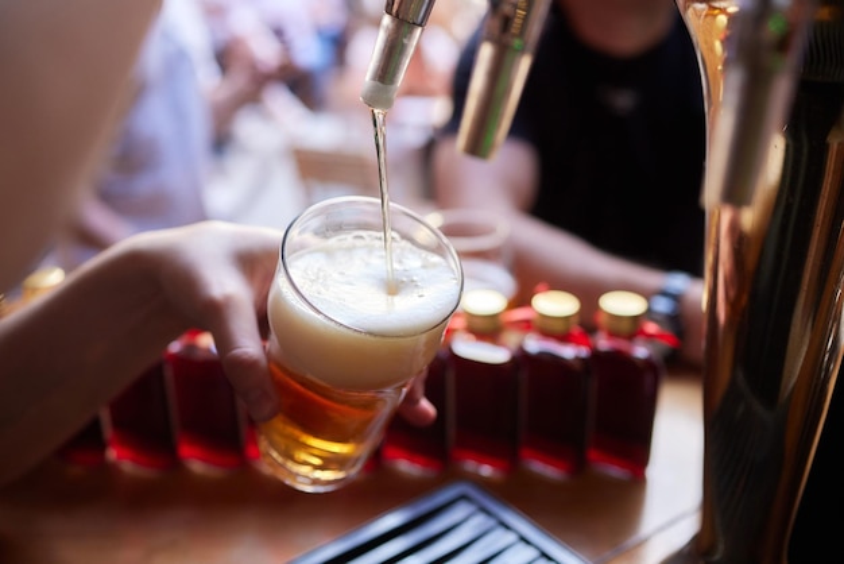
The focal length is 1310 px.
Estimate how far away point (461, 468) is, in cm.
82.4
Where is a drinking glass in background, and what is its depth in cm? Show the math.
Pixel: (349, 333)
Endpoints: (301, 490), (390, 207)
Apparent size = √((390 − 301)² + (490 − 207)²) = 297 px
Actual size ≈ 14.9 cm
Depth = focal length × actual size / apparent size = 1310 × 14.9 / 297 = 65.7 cm
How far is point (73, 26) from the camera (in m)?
0.694
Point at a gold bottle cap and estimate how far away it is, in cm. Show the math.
Pixel: (556, 312)
Endpoints: (530, 305), (579, 316)
Apparent size = √((579 − 530)² + (316 − 305)²) = 50 px
Actual size ≈ 3.1 cm
Depth = focal length × actual size / apparent size = 1310 × 3.1 / 50 = 81.2 cm
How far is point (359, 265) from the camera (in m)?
0.671
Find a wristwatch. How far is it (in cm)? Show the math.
Pixel: (669, 302)
Endpoints: (664, 328), (676, 271)
Apparent size = √((676 − 664)² + (328 − 271)²) = 58 px
Actual size ≈ 4.4 cm
Depth = focal length × actual size / apparent size = 1310 × 4.4 / 58 = 99.4 cm
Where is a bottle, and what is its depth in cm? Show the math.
Pixel: (556, 387)
Endpoints: (554, 476), (556, 290)
Apparent size = √((556 − 554)² + (476 − 290)²) = 186 px
Actual size ≈ 11.6 cm
Depth = focal length × actual size / apparent size = 1310 × 11.6 / 186 = 81.7 cm
